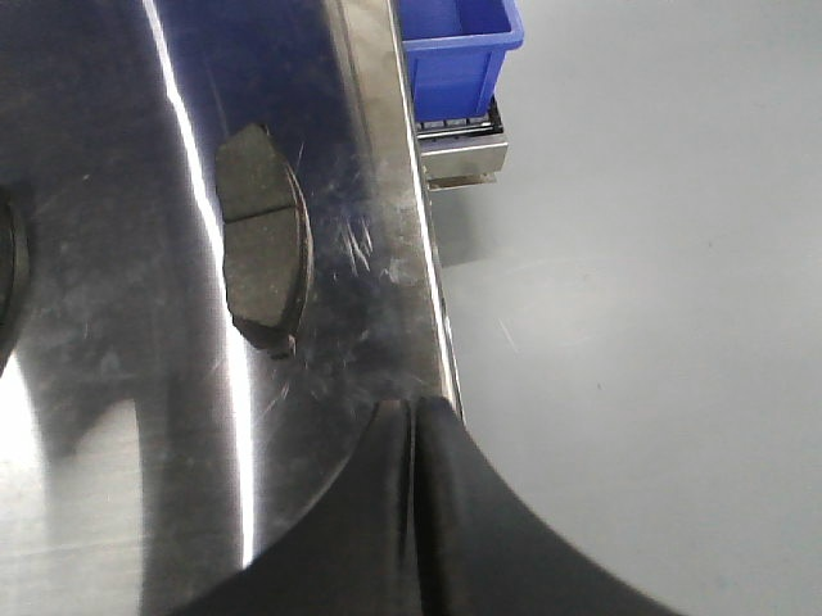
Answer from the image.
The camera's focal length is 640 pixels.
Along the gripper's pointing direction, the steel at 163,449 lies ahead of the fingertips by 11.5 centimeters.
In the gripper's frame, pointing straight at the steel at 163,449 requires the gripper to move down.
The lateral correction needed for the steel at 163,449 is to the left.
